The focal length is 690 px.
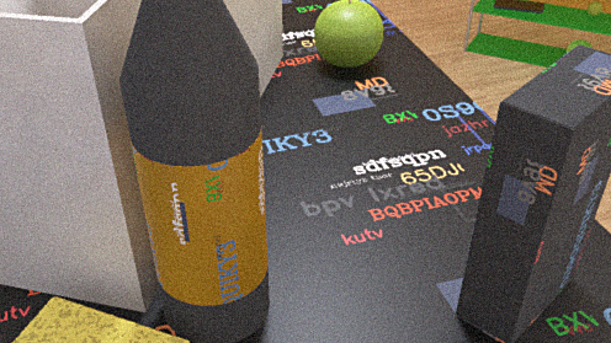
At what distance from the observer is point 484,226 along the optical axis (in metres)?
0.424

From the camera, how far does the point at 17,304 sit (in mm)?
483

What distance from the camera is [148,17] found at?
0.338 meters

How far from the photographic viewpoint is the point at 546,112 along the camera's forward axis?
368 mm

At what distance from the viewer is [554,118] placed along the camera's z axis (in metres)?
0.364

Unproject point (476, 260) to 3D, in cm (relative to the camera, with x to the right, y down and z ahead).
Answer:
(10.7, 5.6, 44.1)

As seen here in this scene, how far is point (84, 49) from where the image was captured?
14.03 inches

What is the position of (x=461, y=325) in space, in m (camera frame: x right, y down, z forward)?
(0.105, 0.105, 0.472)

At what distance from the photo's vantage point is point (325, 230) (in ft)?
1.804

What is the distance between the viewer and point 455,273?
1.680ft

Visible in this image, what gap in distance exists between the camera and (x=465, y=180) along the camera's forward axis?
0.603 m
